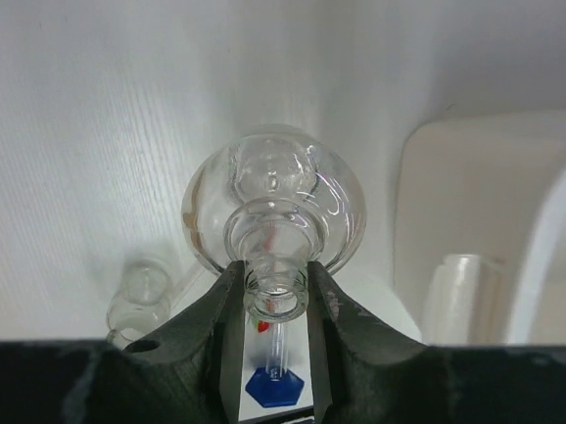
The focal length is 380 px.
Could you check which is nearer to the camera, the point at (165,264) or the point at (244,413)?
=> point at (165,264)
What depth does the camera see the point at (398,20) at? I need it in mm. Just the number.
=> 296
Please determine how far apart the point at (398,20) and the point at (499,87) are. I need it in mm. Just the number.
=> 113
